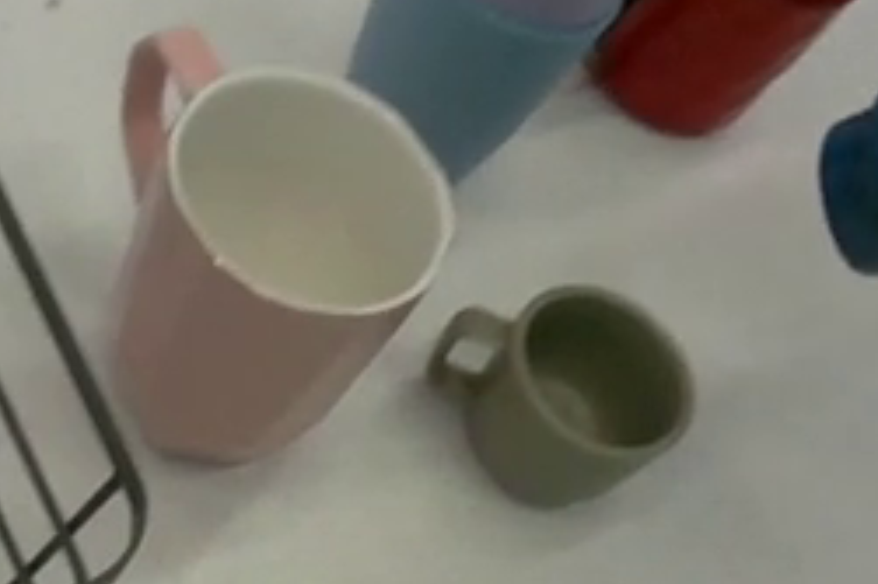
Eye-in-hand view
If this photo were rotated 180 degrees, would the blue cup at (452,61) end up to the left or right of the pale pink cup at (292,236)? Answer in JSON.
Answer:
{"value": "left"}
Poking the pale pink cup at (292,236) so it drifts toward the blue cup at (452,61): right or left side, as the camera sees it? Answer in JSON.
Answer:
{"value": "left"}
